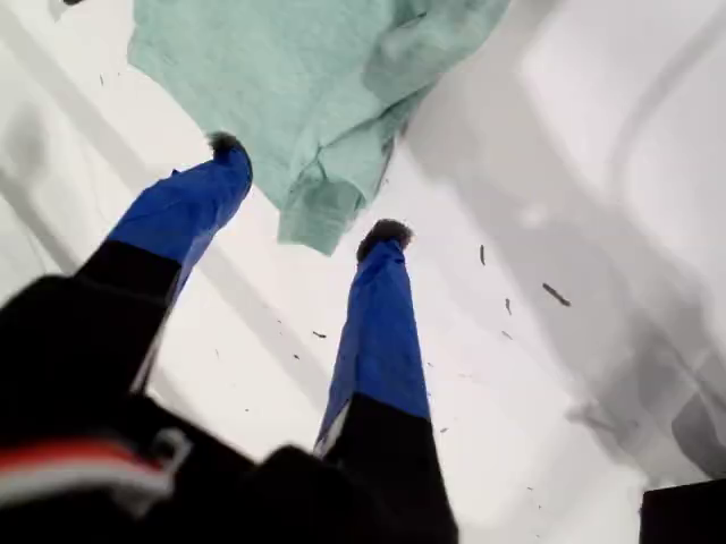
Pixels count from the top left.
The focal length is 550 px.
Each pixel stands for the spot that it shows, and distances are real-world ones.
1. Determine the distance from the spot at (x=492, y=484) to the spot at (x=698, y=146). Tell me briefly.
Approximately 21.7 centimeters.
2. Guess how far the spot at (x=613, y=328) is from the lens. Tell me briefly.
About 26.5 centimeters from the camera.
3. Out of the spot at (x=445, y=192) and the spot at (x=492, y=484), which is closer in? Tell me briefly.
Looks like the spot at (x=445, y=192).
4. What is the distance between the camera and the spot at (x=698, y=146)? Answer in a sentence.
The camera is 22.1 centimeters from the spot at (x=698, y=146).
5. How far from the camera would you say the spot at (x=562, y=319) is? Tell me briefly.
27.7 centimeters from the camera.
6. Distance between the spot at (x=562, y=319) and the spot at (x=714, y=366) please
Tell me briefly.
Best guess: 6.6 centimeters.
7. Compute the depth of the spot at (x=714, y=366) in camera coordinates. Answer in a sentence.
The camera is 24.6 centimeters from the spot at (x=714, y=366).
